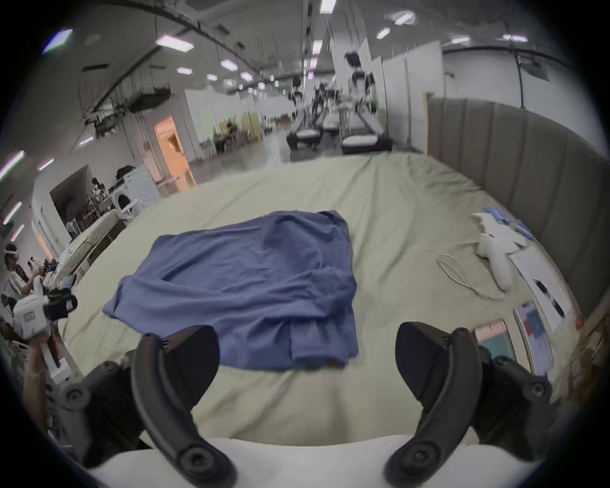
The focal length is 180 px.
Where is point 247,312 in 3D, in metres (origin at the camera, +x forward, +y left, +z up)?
(0.251, 0.087, -0.103)

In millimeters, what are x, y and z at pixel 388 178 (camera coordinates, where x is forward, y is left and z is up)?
(571, -294, 232)

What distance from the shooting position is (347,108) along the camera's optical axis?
2.890m

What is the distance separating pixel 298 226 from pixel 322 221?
5.2 cm

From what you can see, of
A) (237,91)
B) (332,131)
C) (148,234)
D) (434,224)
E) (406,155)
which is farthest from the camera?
(237,91)

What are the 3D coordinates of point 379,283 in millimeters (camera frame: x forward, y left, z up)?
(269, -118, -62)

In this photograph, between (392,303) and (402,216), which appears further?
(402,216)

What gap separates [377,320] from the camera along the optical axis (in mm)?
222

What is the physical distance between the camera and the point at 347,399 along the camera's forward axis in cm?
15.2

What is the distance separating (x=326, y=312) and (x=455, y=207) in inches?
18.16

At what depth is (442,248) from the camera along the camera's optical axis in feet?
0.954

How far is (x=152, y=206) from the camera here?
1029mm

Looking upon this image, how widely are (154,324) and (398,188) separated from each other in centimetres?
72.2

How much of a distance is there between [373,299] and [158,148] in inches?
358.85

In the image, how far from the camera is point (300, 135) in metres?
3.311

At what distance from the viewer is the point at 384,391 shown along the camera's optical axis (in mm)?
149

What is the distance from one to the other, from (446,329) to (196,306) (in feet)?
1.303

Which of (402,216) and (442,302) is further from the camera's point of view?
(402,216)

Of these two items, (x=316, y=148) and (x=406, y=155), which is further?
(x=316, y=148)

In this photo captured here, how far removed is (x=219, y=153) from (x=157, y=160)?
2.914 m

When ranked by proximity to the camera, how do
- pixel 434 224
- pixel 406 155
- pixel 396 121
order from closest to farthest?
pixel 434 224, pixel 406 155, pixel 396 121

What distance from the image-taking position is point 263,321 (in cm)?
23.1

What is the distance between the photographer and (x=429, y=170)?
601 mm
